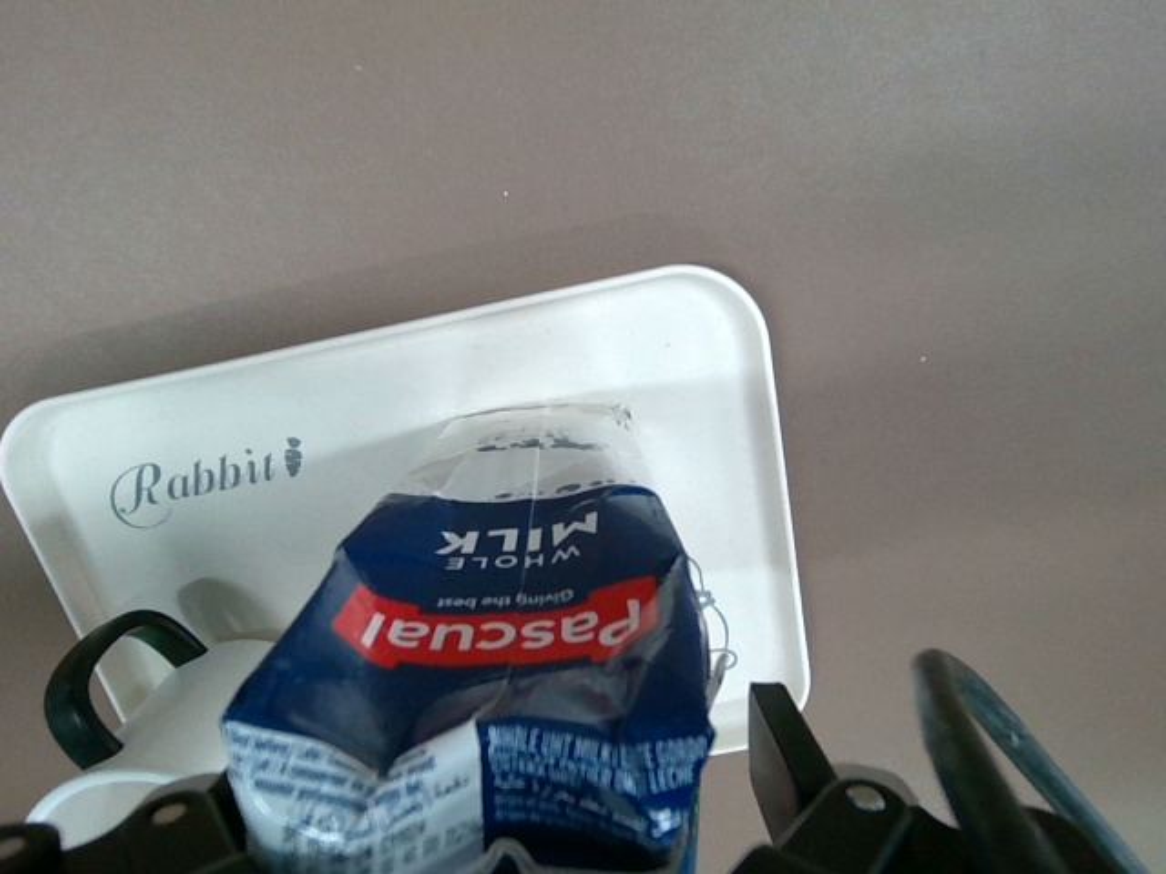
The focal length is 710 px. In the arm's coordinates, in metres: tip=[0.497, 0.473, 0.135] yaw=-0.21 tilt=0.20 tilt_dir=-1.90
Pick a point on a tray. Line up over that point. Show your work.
Tray: pixel (195, 496)
Where the gripper would land: (565, 483)
Gap right in the picture ≈ -0.154 m
Gap up in the picture ≈ -0.002 m
Picture right, in the arm's axes = (cos(yaw), sin(yaw)) = (cos(-0.21), sin(-0.21)) = (0.978, -0.208)
Picture up, in the arm's axes = (-sin(yaw), cos(yaw)) = (0.208, 0.978)
Move = gap right × picture right + gap up × picture up = -0.154 × (0.978, -0.208) + (-0.002) × (0.208, 0.978) = (-0.151, 0.030) m
New position = tip + move = (0.497, 0.473) + (-0.151, 0.030) = (0.346, 0.503) m
Length of the move = √((-0.151)² + 0.030²) = 0.154 m
Already lined up (within 0.02 m)? 0.154 ≥ 0.02, so no
